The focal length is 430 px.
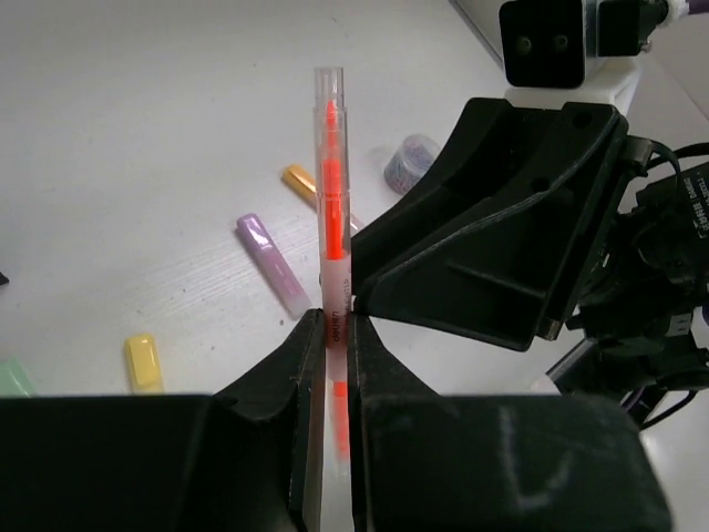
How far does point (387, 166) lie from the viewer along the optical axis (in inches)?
22.07

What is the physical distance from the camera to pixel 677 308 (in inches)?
10.81

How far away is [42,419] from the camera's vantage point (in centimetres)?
3.4

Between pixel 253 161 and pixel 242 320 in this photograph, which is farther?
pixel 253 161

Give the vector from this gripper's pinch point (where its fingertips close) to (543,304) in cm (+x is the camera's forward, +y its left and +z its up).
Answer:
(2.1, -7.9, 0.4)

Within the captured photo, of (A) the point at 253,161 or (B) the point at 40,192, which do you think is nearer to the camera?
(B) the point at 40,192

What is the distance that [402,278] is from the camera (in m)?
0.140

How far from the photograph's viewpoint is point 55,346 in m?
0.359

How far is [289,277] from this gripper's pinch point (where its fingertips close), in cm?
30.3

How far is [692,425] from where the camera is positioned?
0.575 metres

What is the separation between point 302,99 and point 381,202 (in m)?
0.171

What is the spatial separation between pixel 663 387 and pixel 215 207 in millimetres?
530

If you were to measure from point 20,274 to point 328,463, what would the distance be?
1.048 feet

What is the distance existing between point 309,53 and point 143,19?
0.682 ft

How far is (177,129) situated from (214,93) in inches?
2.80

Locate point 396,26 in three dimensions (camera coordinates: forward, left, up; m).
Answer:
(0.690, -0.062, 0.395)

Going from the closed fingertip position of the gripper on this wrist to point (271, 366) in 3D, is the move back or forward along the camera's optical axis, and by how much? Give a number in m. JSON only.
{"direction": "back", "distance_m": 0.053}

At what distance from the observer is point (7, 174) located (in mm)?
397

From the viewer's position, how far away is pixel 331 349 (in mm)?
137

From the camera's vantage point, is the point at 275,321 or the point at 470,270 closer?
the point at 470,270

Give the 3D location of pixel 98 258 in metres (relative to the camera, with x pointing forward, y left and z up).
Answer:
(0.397, 0.240, 0.012)

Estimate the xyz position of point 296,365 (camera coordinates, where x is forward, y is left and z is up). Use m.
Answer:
(0.095, 0.013, -0.020)

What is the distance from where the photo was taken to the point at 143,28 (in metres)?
0.514

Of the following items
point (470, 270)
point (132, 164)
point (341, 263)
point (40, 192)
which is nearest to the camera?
point (341, 263)

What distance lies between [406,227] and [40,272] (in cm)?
36.2

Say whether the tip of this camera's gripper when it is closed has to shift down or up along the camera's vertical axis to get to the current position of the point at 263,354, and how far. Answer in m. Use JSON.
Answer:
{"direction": "down", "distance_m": 0.063}

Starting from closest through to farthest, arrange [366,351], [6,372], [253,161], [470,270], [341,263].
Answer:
[366,351], [341,263], [470,270], [6,372], [253,161]
